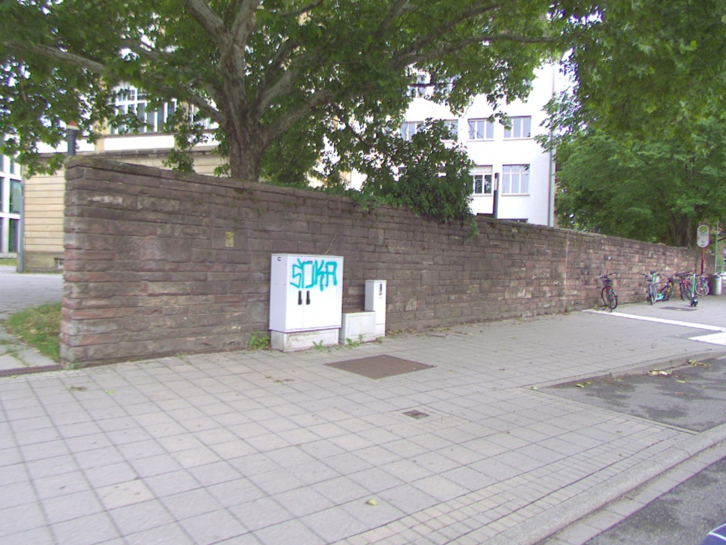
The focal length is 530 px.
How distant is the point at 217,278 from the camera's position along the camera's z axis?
7.13m

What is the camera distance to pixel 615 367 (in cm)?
794

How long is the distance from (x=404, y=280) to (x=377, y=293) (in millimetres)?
1203

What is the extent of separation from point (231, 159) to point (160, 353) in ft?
18.7

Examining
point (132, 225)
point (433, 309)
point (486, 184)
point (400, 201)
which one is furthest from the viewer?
point (486, 184)

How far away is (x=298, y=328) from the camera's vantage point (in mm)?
7662

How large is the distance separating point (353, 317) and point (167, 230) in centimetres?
325

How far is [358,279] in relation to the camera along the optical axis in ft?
30.4

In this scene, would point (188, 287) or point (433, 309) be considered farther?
point (433, 309)

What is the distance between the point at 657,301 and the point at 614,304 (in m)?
3.59

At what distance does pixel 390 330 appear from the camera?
384 inches

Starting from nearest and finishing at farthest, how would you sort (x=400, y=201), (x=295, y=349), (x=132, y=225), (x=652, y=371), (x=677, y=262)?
(x=132, y=225) < (x=295, y=349) < (x=652, y=371) < (x=400, y=201) < (x=677, y=262)

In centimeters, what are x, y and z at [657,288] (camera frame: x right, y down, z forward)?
(1167, 59, 2308)

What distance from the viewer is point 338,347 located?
7983 mm

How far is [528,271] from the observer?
1402cm

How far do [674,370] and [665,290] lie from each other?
17304 millimetres

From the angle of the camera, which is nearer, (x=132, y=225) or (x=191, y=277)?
(x=132, y=225)

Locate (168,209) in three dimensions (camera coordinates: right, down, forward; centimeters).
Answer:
(-246, -76, 651)

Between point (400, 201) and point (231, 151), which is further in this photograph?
point (231, 151)

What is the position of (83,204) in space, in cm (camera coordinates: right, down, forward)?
(-316, -74, 572)

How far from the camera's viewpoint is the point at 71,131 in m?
6.94

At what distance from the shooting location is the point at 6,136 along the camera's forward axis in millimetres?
13448

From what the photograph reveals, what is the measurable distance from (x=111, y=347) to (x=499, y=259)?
9229mm
